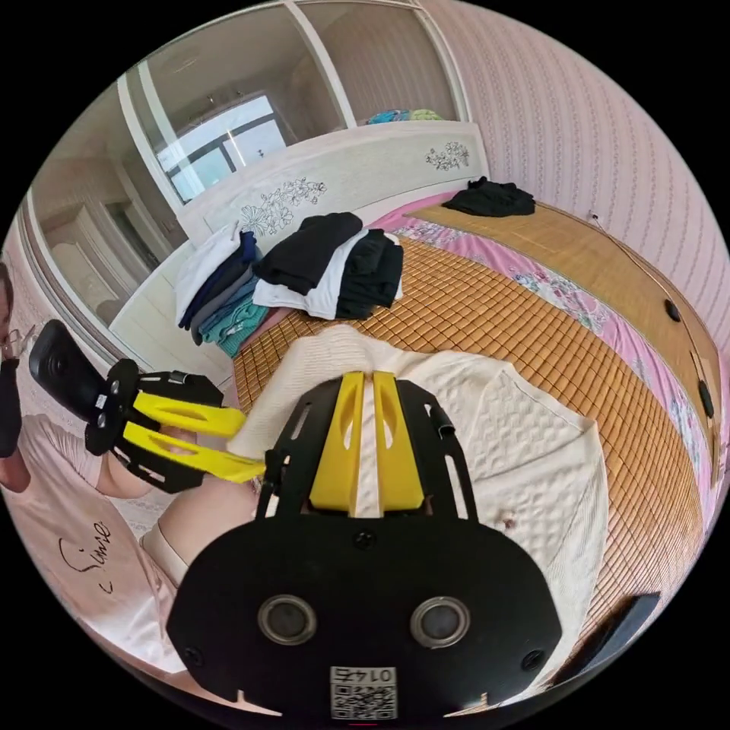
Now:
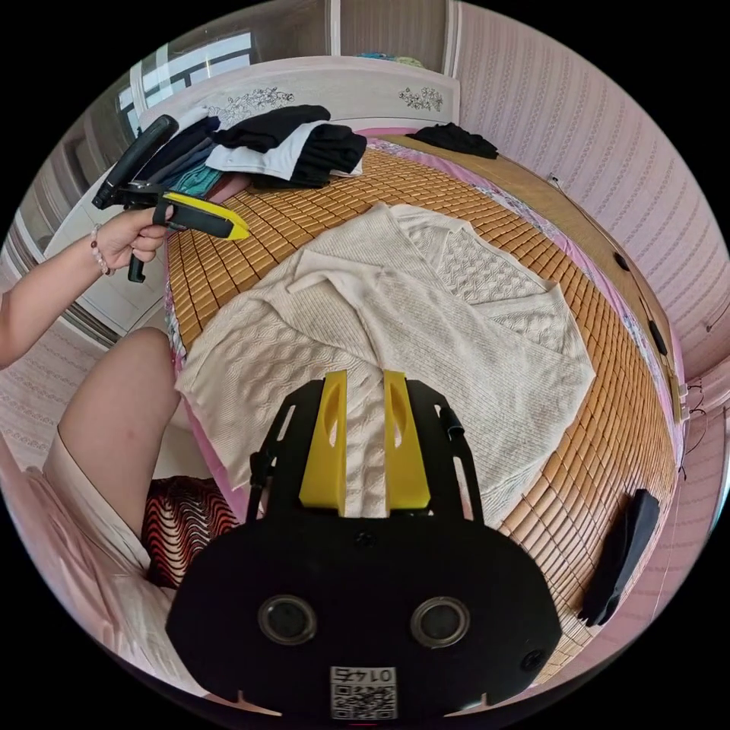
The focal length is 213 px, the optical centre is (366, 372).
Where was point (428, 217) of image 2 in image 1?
[467, 364]
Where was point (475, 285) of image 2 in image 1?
[505, 452]
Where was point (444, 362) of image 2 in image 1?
hidden
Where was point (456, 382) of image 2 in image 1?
hidden
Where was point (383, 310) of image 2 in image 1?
hidden
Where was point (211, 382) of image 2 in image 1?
hidden
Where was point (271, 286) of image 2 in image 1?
hidden
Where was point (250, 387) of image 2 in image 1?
hidden
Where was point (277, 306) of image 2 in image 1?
hidden
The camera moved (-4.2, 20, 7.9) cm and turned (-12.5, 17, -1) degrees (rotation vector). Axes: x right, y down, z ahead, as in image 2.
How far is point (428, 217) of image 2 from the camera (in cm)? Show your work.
Same point in image 1: (467, 364)
Lens distortion: too large to triangulate
Depth by eye ~ 34.3 cm
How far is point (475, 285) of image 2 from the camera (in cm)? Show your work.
Same point in image 1: (505, 452)
Lens distortion: too large to triangulate
Depth by eye ~ 29.6 cm
